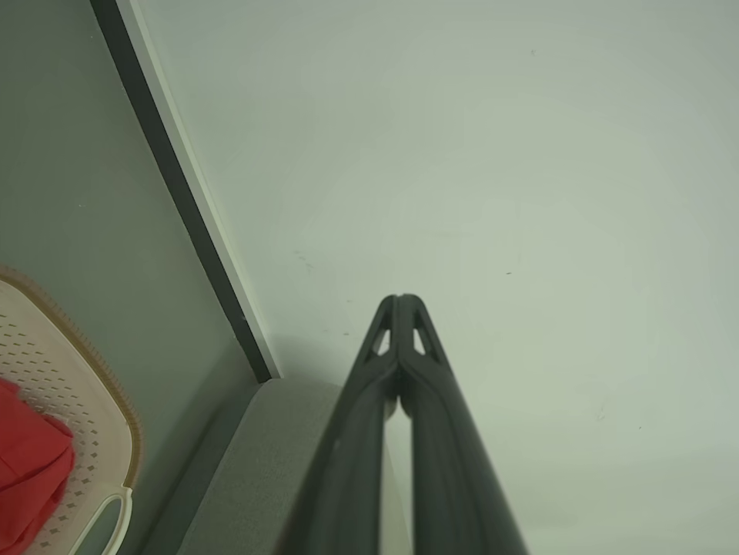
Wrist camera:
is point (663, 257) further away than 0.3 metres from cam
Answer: yes
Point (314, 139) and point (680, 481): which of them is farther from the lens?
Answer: point (680, 481)
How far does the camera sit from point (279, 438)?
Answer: roughly 0.675 metres
